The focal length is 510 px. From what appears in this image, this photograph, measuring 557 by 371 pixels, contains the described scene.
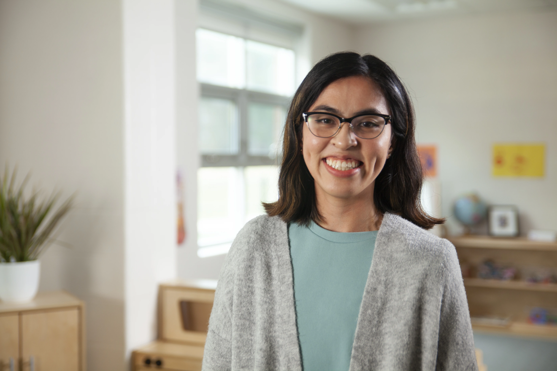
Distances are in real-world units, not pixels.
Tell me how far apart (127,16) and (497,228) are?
4.34 metres

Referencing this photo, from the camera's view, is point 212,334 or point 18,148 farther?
point 18,148

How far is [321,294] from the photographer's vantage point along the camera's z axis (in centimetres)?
103

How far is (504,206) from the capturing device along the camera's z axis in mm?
5371

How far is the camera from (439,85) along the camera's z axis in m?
5.68

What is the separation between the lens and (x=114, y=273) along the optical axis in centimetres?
243

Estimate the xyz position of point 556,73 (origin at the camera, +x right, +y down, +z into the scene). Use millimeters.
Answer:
(2805, -1132, 5195)

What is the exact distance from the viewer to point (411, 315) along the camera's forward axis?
0.94 meters

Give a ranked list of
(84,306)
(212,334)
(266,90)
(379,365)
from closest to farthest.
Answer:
(379,365)
(212,334)
(84,306)
(266,90)

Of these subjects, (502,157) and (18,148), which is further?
(502,157)

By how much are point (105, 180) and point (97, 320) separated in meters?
0.68

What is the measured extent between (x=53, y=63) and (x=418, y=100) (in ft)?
14.2

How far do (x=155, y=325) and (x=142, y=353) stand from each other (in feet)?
0.63

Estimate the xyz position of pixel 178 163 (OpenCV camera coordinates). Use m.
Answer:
(-0.72, -0.16, 3.71)

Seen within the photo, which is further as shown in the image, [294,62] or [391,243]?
[294,62]

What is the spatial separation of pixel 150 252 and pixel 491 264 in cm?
406

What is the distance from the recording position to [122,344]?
241 cm

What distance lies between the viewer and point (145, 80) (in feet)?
8.21

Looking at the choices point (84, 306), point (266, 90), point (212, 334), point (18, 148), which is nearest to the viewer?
point (212, 334)

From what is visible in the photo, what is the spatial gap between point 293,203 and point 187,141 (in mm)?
2764

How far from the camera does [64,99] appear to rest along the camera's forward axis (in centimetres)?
253

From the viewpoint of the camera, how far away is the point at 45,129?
8.50 ft

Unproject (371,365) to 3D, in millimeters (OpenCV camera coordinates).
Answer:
(173, 335, 960)
